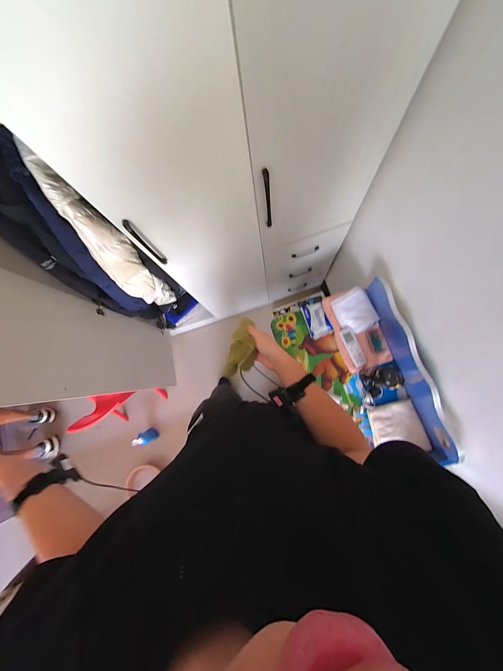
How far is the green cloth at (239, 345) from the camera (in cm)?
64.5
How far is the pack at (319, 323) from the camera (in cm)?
101.8
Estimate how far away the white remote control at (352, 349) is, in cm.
96.3
